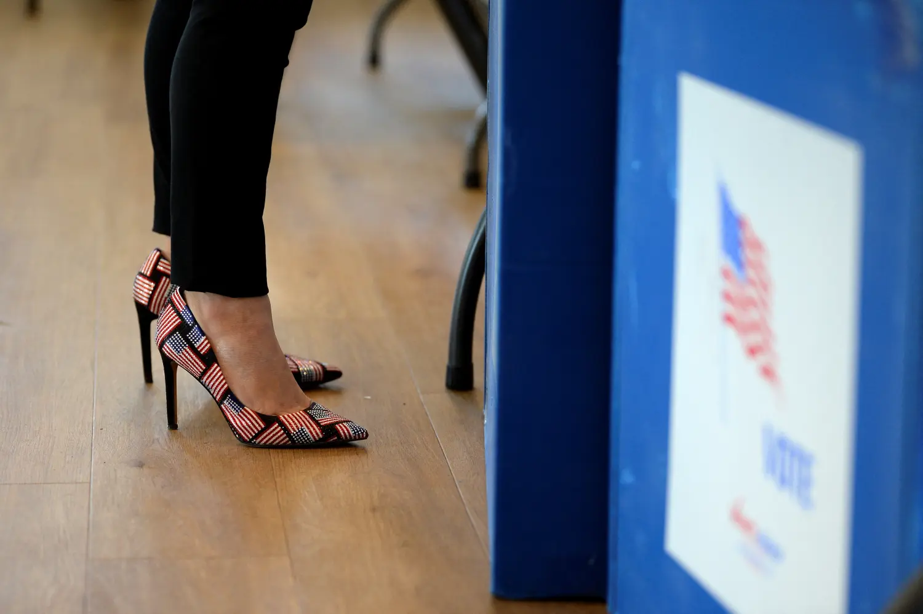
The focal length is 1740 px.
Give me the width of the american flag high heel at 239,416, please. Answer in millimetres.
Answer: 72 mm
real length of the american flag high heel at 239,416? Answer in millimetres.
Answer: 220 mm
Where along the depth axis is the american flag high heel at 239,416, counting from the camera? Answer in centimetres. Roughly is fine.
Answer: 179 cm
